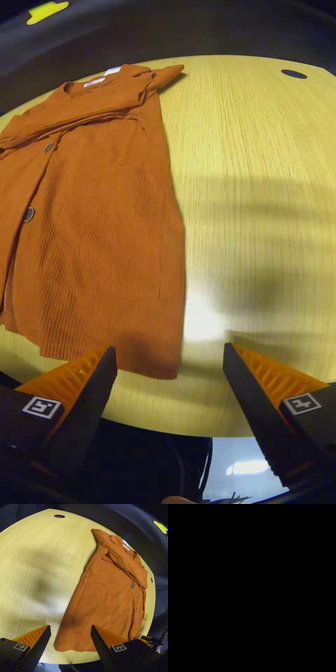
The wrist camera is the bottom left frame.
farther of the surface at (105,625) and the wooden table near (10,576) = The surface at (105,625).
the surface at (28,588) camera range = 16.7 cm.
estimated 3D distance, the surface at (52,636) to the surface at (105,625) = 16.2 cm.
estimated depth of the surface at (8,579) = 14.3 cm.
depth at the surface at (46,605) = 18.1 cm.
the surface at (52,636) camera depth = 16.8 cm.
